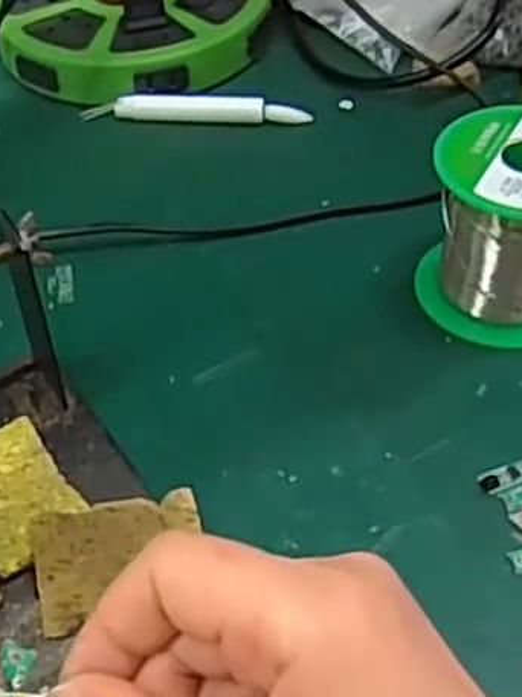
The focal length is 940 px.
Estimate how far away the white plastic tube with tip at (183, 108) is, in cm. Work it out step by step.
Edge pixels: (80, 113), (314, 116)
Actual size ≈ 12.6 cm
Apparent size = √((314 - 80)² + (116 - 113)²) = 234 px
Distance from the camera = focal length · actual size / apparent size = 940 · 12.6 / 234 = 50.6 cm
